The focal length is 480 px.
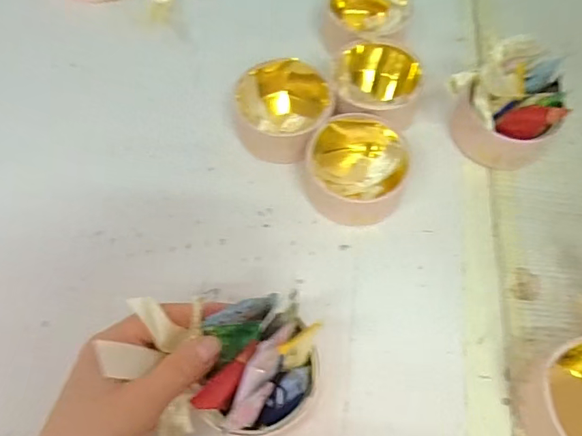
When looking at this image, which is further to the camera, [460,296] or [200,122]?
[200,122]

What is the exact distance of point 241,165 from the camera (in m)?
0.419

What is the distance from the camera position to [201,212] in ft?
1.304

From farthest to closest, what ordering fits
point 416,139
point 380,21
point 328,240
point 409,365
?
point 380,21, point 416,139, point 328,240, point 409,365

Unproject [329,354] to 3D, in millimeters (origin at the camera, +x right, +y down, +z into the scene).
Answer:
(28, 98, 348)

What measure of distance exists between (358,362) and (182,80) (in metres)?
0.305

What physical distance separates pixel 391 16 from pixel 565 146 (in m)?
0.201

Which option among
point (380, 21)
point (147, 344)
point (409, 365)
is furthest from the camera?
point (380, 21)

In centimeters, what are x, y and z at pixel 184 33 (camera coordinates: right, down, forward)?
(-10.7, -18.6, 48.6)

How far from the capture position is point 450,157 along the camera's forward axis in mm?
433

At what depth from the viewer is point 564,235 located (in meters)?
0.401

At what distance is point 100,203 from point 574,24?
516 millimetres

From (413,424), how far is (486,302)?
0.358 ft

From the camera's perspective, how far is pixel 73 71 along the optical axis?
1.509 ft

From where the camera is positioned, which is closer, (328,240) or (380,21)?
(328,240)

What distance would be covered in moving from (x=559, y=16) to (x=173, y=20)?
1.387 feet

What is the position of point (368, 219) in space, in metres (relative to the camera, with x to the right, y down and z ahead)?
(0.061, 0.001, 0.381)

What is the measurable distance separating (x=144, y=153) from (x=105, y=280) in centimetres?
12.0

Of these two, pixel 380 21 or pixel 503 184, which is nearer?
pixel 503 184

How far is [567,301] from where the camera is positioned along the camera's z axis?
36.8 cm

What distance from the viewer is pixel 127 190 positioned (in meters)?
0.406

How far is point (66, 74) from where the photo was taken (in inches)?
18.02

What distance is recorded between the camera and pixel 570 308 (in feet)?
1.195
